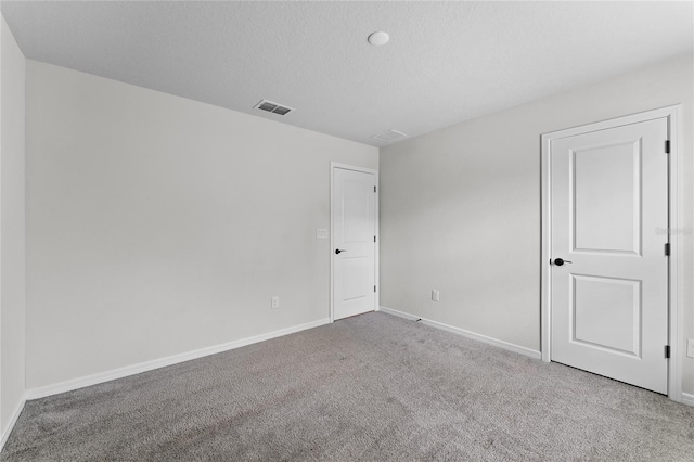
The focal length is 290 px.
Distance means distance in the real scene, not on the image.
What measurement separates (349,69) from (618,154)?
2272mm

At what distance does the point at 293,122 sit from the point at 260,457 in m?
3.09

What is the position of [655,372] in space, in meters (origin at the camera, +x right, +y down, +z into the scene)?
(2.32, 1.07, 2.20)

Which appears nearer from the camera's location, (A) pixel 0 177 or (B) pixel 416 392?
(A) pixel 0 177

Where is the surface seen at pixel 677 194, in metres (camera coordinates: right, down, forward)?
(2.38, -0.26, 2.11)

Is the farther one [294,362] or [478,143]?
[478,143]

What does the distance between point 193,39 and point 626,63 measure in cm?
312

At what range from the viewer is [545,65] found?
223cm

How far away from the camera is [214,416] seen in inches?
76.4

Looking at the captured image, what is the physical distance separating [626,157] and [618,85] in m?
0.60

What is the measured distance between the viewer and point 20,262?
200 cm

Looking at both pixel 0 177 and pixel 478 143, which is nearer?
pixel 0 177

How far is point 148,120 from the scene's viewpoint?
2.60 m

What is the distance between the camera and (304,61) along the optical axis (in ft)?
7.13

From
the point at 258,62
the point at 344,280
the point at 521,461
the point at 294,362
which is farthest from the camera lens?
the point at 344,280

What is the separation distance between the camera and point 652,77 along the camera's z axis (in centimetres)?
223

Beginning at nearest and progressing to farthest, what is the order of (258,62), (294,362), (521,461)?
(521,461) → (258,62) → (294,362)

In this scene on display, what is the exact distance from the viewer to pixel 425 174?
3818 mm

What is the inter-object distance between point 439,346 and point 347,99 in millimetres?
2692

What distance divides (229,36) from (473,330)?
11.6 ft

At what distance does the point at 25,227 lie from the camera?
2090 mm

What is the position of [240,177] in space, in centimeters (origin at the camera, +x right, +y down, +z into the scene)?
(-114, -57, 313)

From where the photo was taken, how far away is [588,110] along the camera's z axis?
8.30 feet
